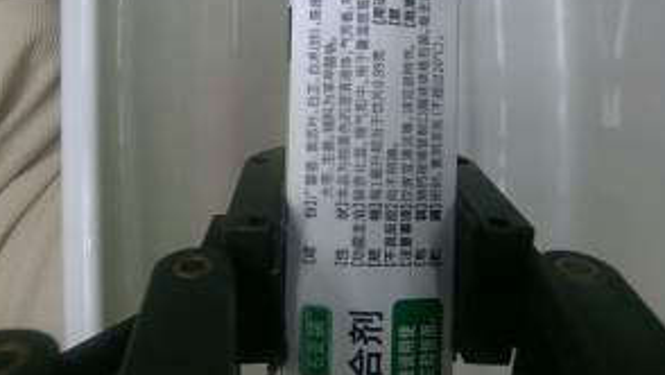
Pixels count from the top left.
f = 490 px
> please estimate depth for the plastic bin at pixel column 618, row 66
Approx. 23.1 centimetres
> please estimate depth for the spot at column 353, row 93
Approx. 8.4 centimetres
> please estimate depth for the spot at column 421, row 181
Approx. 8.5 centimetres
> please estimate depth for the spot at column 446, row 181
Approx. 8.6 centimetres
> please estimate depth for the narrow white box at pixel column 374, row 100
Approx. 8.5 centimetres
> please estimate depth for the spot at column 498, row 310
Approx. 8.2 centimetres
